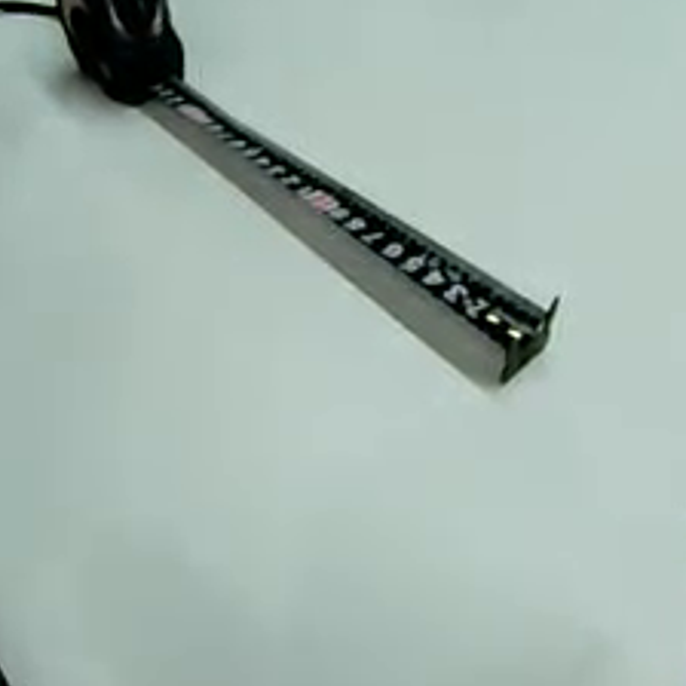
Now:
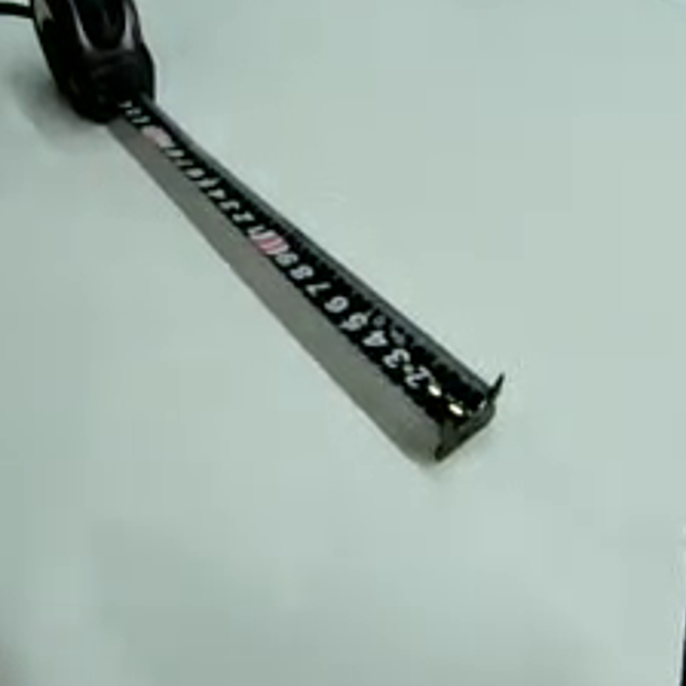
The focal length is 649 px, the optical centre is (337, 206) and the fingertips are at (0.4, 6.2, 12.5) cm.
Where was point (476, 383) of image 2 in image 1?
[532, 309]
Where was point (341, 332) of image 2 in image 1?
[401, 273]
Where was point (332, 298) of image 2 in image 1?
[387, 245]
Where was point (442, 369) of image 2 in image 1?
[499, 299]
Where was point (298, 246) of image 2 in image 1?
[348, 202]
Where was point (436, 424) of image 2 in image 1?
[501, 347]
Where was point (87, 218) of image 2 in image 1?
[125, 194]
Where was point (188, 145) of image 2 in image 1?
[226, 120]
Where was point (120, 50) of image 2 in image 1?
[151, 35]
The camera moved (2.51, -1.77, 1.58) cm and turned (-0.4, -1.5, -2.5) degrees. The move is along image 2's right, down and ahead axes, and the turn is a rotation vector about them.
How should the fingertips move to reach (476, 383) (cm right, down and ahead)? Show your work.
Same point in image 1: (532, 309)
Lens distortion: small
Corrected for the turn = (532, 309) rotated by (0.4, 1.5, 2.5) degrees = (546, 314)
Parallax in x = 546 - 476 = 70 px
Pixels from centre = 546 - 337 = 209 px
Depth = (focal length * move right - pixels from centre * move ahead) / parallax = (649 * 2.51 - 209 * 1.58) / 70 = (1628.99 - 330.22) / 70 = 1298.77 / 70 = 18.6 cm
Right of the camera: about 4.1 cm
Down from the camera: about 5.3 cm
From the fingertips = (right, down, depth) - fingertips = (4.1, 5.3, 18.6) - (0.4, 6.2, 12.5) = (3.7, -0.9, 6.1) cm
Between the fingers? no
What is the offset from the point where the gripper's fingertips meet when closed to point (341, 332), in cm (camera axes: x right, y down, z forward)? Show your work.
Same point in image 1: (401, 273)
Lens distortion: small
Corrected for the turn = (401, 273) rotated by (0.4, 1.5, 2.5) degrees = (415, 272)
Parallax in x = 415 - 341 = 74 px
Pixels from centre = 415 - 337 = 78 px
Depth = (focal length * move right - pixels from centre * move ahead) / parallax = (649 * 2.51 - 78 * 1.58) / 74 = (1628.99 - 123.24) / 74 = 1505.75 / 74 = 20.3 cm
Right of the camera = (x - centre x) * depth / focal length = (341 - 337) * 20.3 / 649 = 0.1 cm
Down from the camera = (y - centre y) * depth / focal length = (332 - 206) * 20.3 / 649 = 3.9 cm
From the fingertips = (right, down, depth) - fingertips = (0.1, 3.9, 20.3) - (0.4, 6.2, 12.5) = (-0.3, -2.3, 7.8) cm
Between the fingers? no
